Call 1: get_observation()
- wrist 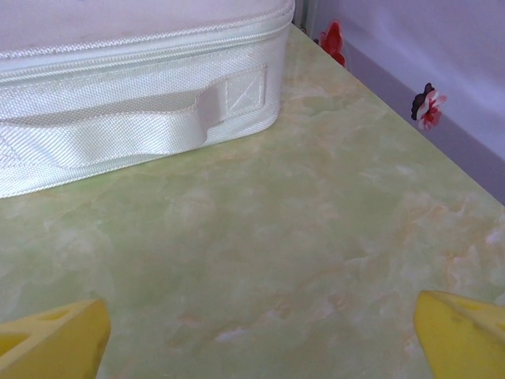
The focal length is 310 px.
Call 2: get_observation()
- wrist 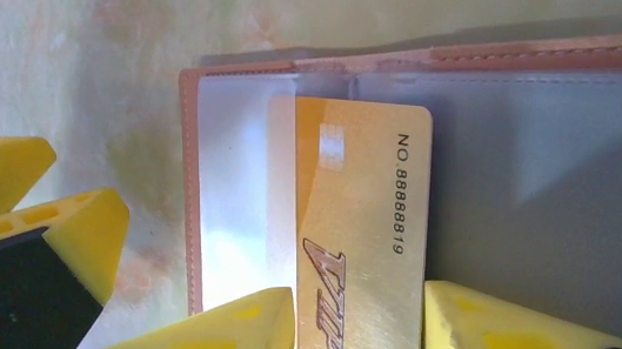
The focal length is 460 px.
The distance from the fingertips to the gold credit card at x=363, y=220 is 1.8cm.
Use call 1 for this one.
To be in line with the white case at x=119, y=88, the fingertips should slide 7.8cm to the left.
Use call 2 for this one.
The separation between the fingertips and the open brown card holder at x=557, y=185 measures 4.6cm.
